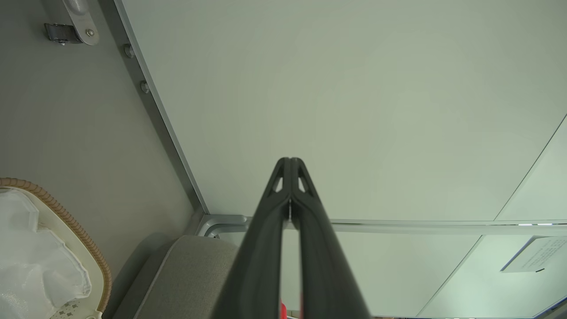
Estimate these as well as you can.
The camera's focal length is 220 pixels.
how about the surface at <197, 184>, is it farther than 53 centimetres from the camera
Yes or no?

Yes.

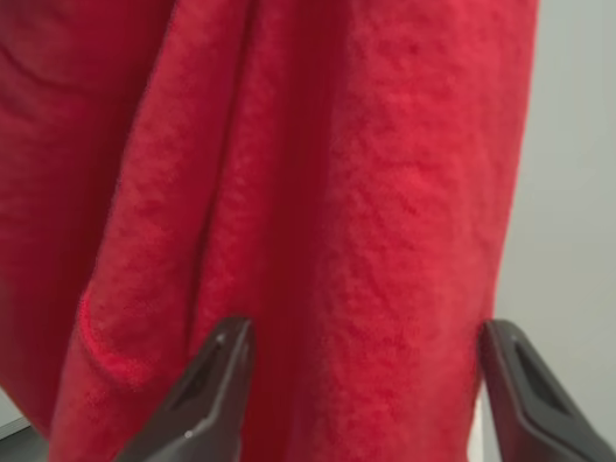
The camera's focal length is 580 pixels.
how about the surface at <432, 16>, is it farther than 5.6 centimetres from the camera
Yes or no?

Yes.

